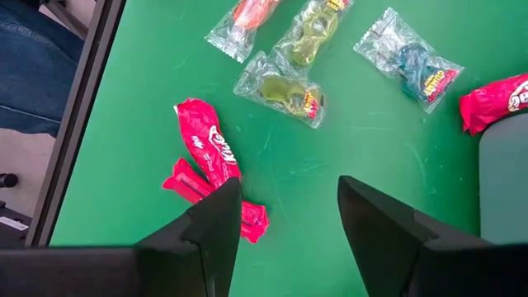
How much does the wrist need to advance for the fingertips to be even with the red wrapper at (496, 100) (inches)? Reply in plain English. The approach depth from the fingertips to the red wrapper at (496, 100) is about 3 in.
To line the hand up with the red wrapper at (496, 100), how far left or right, and how far up or down (inches)? Reply in plain English. The end effector points straight at the red wrapper at (496, 100) after shifting 6 in right and 1 in up.
